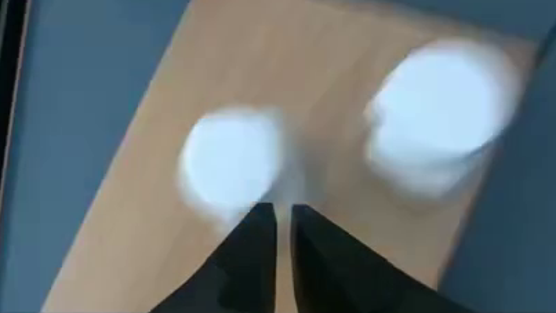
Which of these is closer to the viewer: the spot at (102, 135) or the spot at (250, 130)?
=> the spot at (250, 130)
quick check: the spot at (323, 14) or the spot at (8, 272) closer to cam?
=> the spot at (323, 14)
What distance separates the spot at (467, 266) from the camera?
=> about 10.0 inches
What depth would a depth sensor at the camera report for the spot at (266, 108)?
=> about 10.0 inches
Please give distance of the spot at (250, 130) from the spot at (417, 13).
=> about 6.8 inches
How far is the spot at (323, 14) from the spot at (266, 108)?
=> about 2.5 inches
